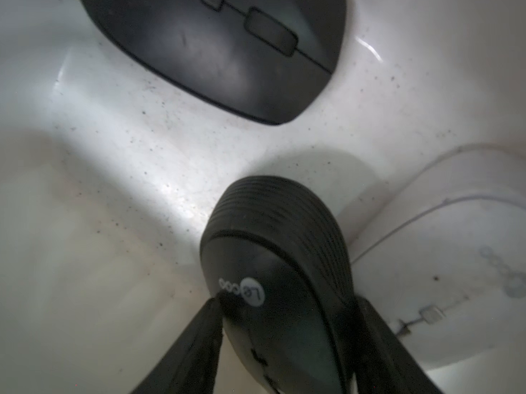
Pointing the fingers straight at the black mouse near (238, 32) calls for a shift of 16 mm left and 92 mm up.
The fingertips would draw even with the black mouse near (238, 32) after a forward move of 22 mm.
